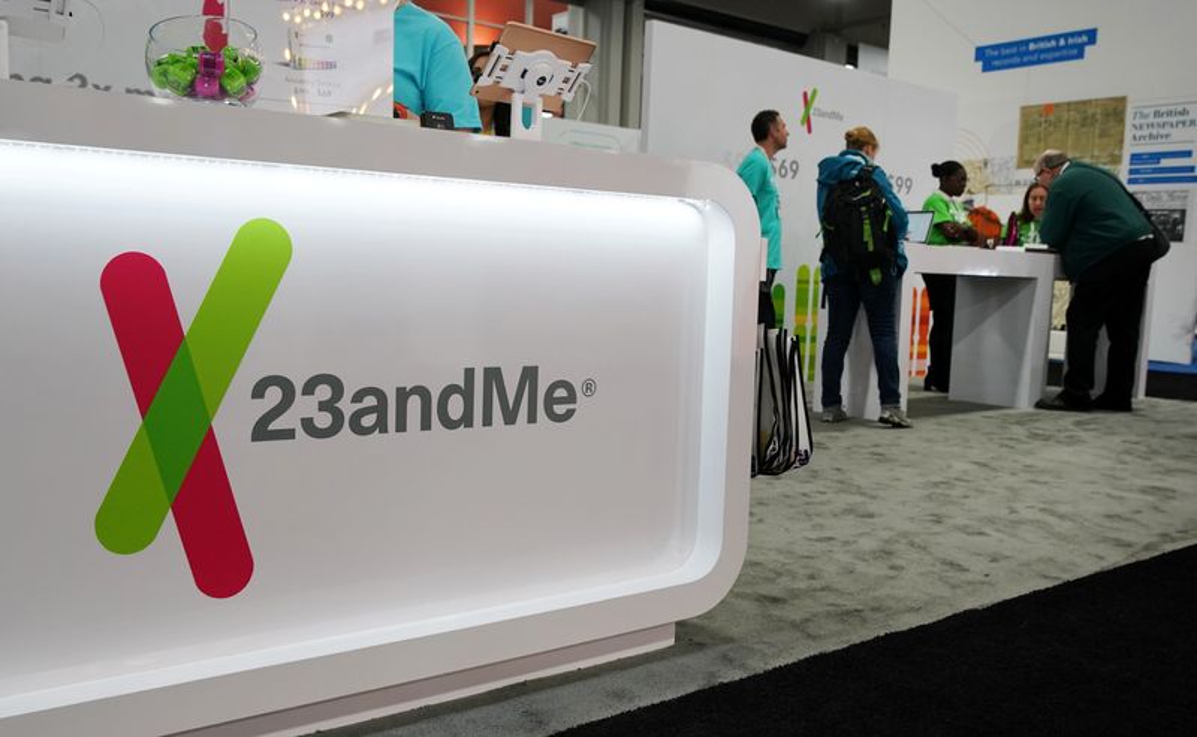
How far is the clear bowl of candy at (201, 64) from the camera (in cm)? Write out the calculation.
Edges: (144, 58), (260, 58)
Actual size: about 19.1 cm
Size in the image = 260 - 144 = 116 px
Focal length: about 1010 px
Depth = focal length * actual size / size in the image = 1010 * 19.1 / 116 = 166.3 cm
